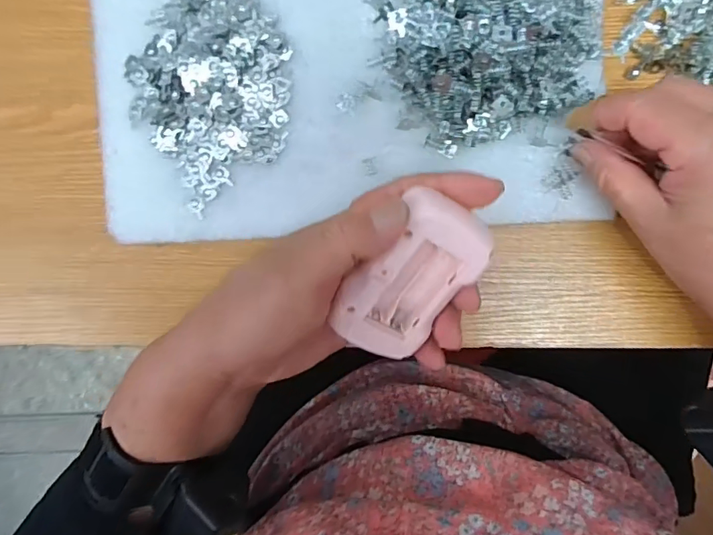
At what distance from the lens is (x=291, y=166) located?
30.3cm

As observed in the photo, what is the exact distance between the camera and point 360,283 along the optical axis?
0.761 ft

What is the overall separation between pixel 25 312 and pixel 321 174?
0.217 m

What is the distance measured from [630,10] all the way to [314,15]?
189 mm

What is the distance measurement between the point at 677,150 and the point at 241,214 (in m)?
0.241

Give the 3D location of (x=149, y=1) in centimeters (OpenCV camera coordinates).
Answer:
(-12.1, -15.8, 30.9)

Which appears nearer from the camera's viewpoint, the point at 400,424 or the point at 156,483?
the point at 156,483

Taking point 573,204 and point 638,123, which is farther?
point 573,204

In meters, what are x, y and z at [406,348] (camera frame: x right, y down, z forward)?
(0.026, 0.041, 0.247)

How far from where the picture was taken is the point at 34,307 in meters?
0.344

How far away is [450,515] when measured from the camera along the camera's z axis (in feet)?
0.863

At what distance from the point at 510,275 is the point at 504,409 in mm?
125

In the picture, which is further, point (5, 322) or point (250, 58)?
point (5, 322)

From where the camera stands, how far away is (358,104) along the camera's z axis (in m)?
0.294

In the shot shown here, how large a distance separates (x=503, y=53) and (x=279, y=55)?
0.131m

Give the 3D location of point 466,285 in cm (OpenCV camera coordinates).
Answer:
(5.5, 0.9, 23.8)

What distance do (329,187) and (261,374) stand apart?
4.58 inches

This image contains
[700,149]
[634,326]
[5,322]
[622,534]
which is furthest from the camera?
[5,322]

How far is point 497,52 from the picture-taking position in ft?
0.823

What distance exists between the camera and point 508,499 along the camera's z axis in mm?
270

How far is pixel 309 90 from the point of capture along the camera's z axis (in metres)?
0.299

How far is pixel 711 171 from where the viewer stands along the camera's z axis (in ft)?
0.655

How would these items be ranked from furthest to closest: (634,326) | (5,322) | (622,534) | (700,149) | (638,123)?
(5,322) → (634,326) → (622,534) → (638,123) → (700,149)
